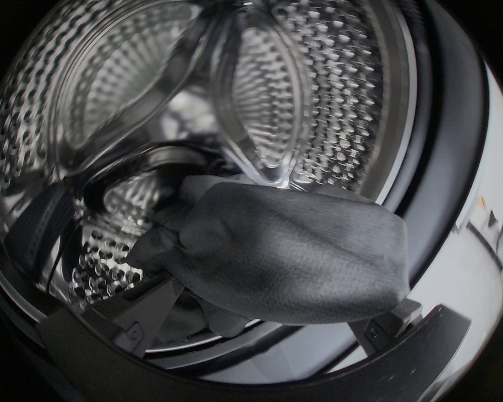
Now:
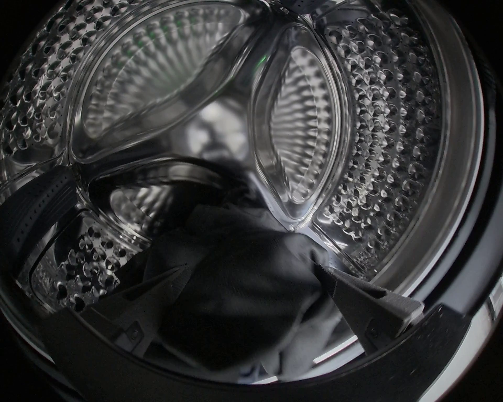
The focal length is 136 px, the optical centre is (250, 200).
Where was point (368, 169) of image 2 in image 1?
[330, 125]
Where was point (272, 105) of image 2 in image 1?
[232, 85]
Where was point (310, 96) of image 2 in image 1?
[269, 70]
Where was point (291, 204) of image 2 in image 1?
[266, 169]
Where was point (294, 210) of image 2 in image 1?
[271, 175]
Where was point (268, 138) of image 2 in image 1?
[234, 115]
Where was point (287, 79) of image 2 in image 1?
[244, 58]
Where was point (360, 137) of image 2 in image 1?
[319, 99]
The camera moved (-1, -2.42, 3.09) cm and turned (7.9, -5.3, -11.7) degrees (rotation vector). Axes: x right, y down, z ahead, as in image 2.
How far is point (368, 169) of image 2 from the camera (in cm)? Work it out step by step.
Same point in image 1: (330, 125)
Lens distortion: too large to triangulate
Depth by eye ≈ 20.2 cm
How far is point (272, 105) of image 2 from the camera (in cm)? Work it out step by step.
Same point in image 1: (232, 85)
Lens distortion: too large to triangulate
Depth by eye ≈ 16.4 cm
